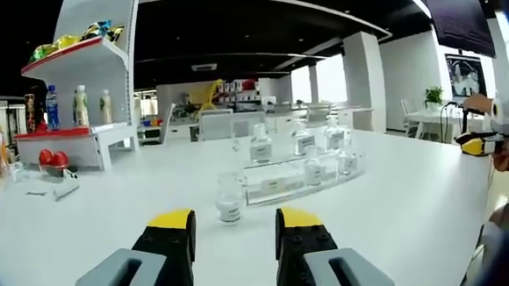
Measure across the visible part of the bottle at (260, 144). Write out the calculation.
Actual span ≈ 8.6 cm
Endpoints: (260, 124), (260, 162)
Span in the image = 162 − 124 = 38 px
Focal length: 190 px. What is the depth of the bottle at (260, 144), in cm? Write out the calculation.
Depth = focal length × actual span / span in the image = 190 × 8.6 / 38 = 43.0 cm
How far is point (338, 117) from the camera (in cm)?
277.8
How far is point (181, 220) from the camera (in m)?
0.09
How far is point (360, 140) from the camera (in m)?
0.76
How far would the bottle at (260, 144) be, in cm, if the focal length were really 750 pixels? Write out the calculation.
Depth = focal length × actual span / span in the image = 750 × 8.6 / 38 = 169.7 cm
